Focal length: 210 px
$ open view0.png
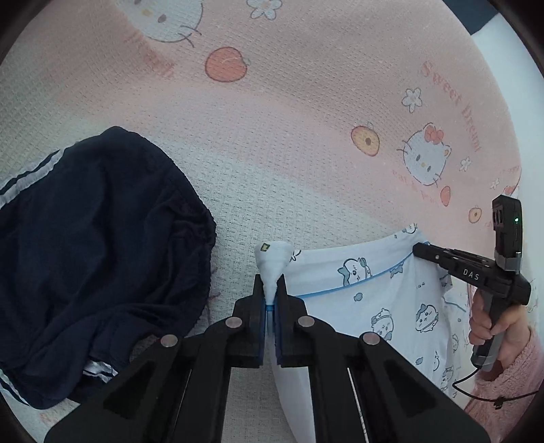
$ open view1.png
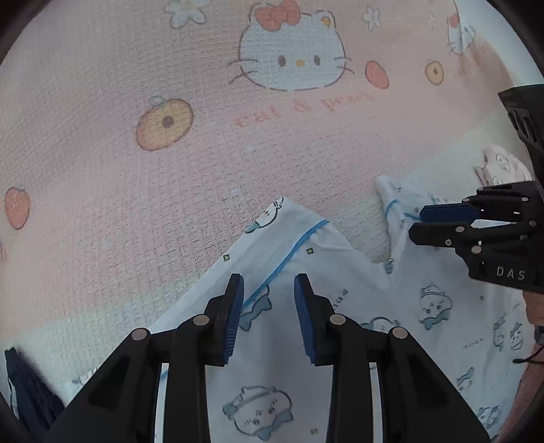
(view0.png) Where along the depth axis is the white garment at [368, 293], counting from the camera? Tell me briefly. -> The depth is 19.0 cm.
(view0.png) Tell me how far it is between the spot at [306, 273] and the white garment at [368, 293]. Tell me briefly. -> 7.6 cm or so.
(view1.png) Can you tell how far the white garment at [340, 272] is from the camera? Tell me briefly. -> 13.9 cm, roughly.
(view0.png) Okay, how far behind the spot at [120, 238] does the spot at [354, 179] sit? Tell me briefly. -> The spot at [354, 179] is 16.4 cm farther back.
